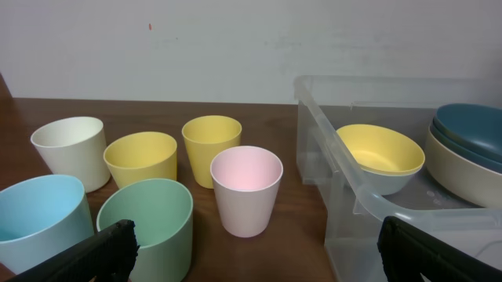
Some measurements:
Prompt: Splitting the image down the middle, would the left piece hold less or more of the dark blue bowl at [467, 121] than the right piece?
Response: less

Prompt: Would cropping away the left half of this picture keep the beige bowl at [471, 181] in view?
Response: yes

